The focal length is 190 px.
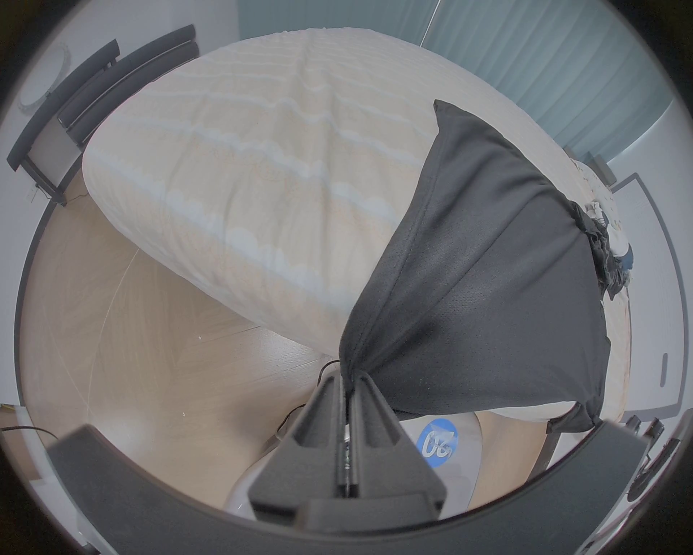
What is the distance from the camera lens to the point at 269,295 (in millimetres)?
125

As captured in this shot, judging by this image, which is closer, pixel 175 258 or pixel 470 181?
pixel 175 258

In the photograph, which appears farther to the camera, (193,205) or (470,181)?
(470,181)

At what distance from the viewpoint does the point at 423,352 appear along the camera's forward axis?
13.1cm

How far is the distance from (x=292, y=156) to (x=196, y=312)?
1.851 feet

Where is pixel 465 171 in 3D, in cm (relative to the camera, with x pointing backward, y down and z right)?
(-16.1, -11.2, 12.7)

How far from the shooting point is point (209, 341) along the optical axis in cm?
45.0

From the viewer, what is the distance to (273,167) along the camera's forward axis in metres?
0.132

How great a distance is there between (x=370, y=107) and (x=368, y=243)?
19.6cm

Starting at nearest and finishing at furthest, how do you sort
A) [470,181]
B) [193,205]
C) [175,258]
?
[193,205], [175,258], [470,181]

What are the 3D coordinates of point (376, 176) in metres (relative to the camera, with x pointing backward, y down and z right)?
(-0.149, -0.087, 0.027)

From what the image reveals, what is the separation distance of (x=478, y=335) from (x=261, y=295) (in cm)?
17.9

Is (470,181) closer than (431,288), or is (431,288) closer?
(431,288)

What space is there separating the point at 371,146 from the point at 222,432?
2.435 ft

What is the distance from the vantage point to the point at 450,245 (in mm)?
137

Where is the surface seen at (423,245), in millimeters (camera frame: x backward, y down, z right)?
(-135, -24, 59)

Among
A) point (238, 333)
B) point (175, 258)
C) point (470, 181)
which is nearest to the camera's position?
point (175, 258)

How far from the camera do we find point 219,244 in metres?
0.117

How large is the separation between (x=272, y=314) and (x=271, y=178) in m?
0.105

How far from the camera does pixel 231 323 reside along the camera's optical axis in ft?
1.516

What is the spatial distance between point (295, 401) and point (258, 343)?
195 mm

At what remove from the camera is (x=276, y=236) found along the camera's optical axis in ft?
0.396

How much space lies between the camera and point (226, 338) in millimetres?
453
